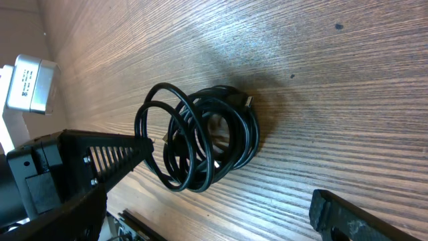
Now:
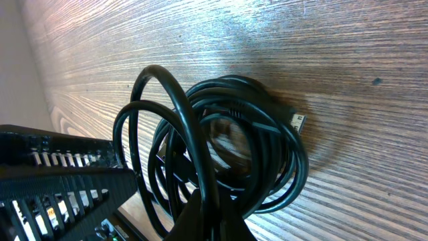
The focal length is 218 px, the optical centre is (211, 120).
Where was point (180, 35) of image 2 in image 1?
[182, 64]
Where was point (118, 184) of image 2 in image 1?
moved
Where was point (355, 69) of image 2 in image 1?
[281, 71]
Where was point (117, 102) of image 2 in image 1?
hidden
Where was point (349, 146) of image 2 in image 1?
[287, 117]
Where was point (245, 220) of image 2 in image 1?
[239, 190]
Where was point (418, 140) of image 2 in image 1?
[317, 105]
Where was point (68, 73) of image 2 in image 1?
[94, 105]
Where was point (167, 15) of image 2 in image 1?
[173, 52]
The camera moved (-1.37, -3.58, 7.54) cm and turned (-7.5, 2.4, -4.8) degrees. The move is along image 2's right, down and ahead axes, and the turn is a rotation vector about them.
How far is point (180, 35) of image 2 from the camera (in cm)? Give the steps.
In image 1: (182, 64)
Lens distortion: small
With the camera's turn undone = (182, 64) rotated by (7.5, -2.4, 4.8) degrees = (177, 29)
Shift in y = 29 − 35 = -6 px, too small to triangulate
Depth ≈ 18.2 cm
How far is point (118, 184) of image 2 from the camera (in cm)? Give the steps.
In image 1: it moved, so can't triangulate
Depth ≈ 11.5 cm
